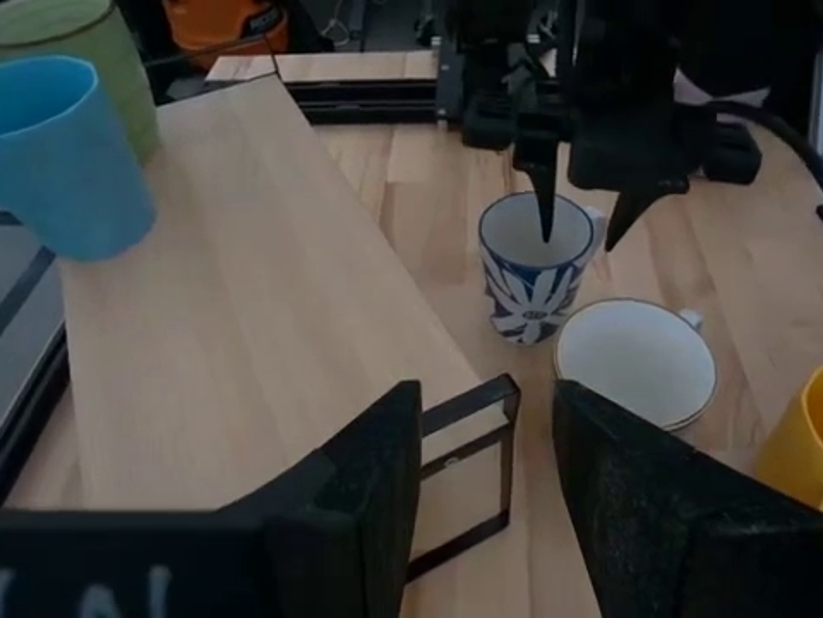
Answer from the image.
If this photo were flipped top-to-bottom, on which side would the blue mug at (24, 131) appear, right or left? left
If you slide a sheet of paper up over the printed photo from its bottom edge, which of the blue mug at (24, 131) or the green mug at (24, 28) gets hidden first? the blue mug
